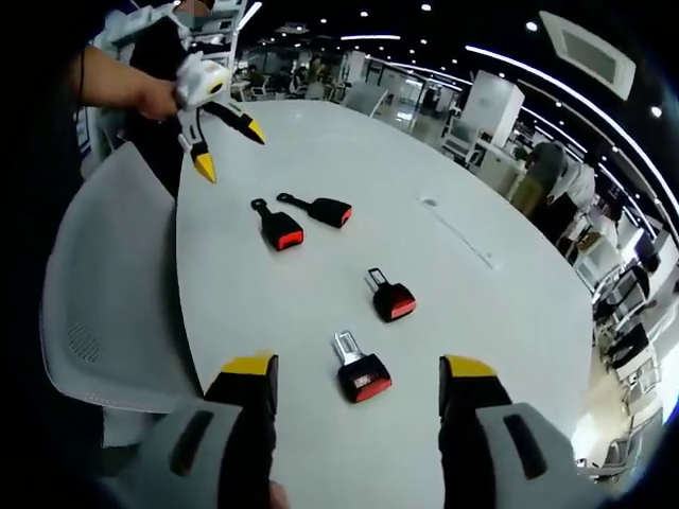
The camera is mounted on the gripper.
the surface at (321,118) depth estimate: 1064 millimetres
range to the surface at (438,92): 4260 millimetres
distant one of the surface at (204,317), the surface at (264,95): The surface at (264,95)
extra depth of the surface at (358,177) over the surface at (294,405): 385 millimetres
sensor-to-surface at (227,134) distance: 702 millimetres
